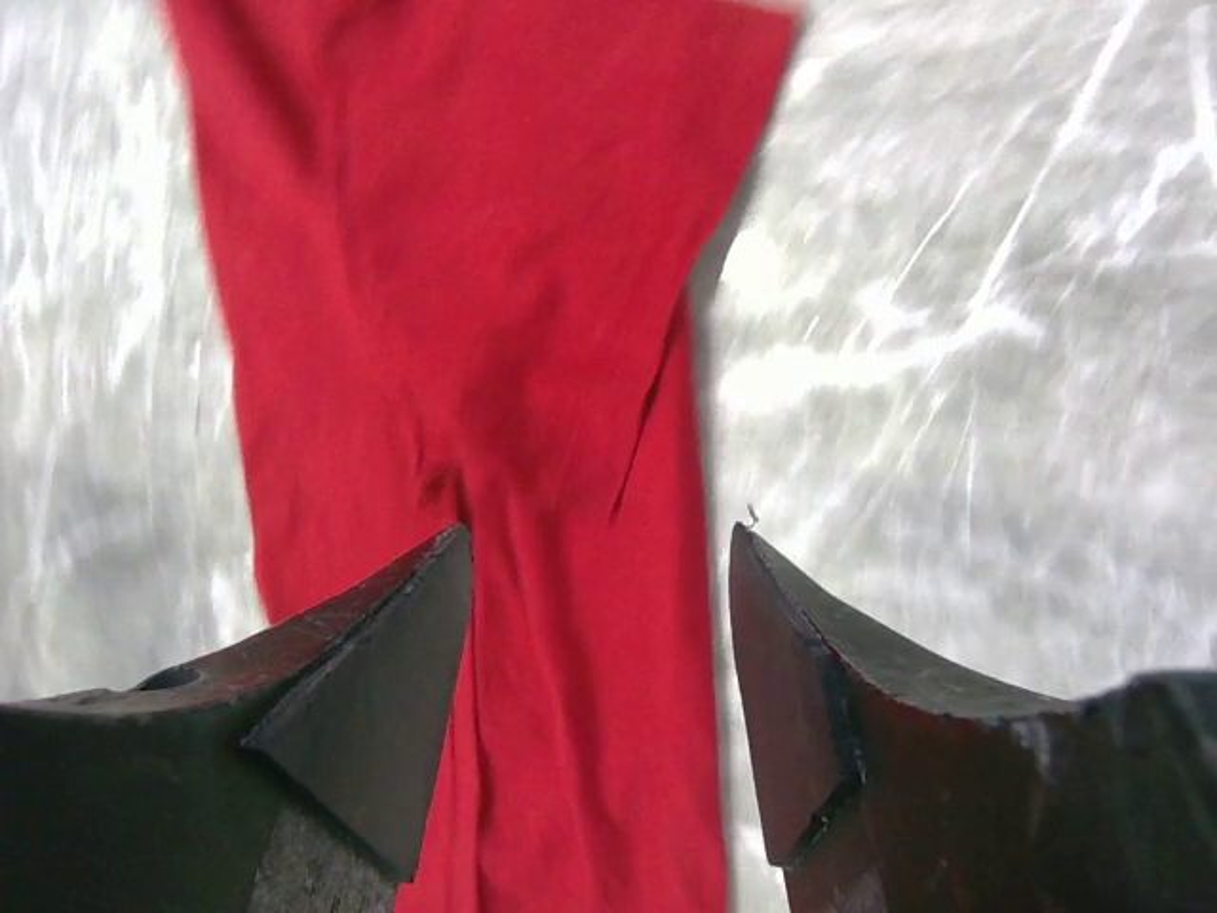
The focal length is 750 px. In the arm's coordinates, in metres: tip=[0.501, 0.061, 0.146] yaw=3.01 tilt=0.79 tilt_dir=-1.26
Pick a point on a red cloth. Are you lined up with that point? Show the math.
Red cloth: pixel (466, 198)
Going straight down, the gripper lands at: (761, 445)
Error right in the picture ≈ -0.116 m
Error up in the picture ≈ 0.091 m
Picture right, in the arm's axes = (cos(yaw), sin(yaw)) = (cos(3.01), sin(3.01)) = (-0.991, 0.131)
Picture up, in the arm's axes = (-sin(yaw), cos(yaw)) = (-0.131, -0.991)
Move = error right * picture right + error up * picture up = -0.116 * (-0.991, 0.131) + 0.091 * (-0.131, -0.991) = (0.103, -0.105) m
New position = tip + move = (0.501, 0.061) + (0.103, -0.105) = (0.604, -0.044) m
Distance to move = sqrt(0.103^2 + (-0.105)^2) = 0.147 m
Lined up (within 0.02 m)? 0.147 >= 0.02, so no
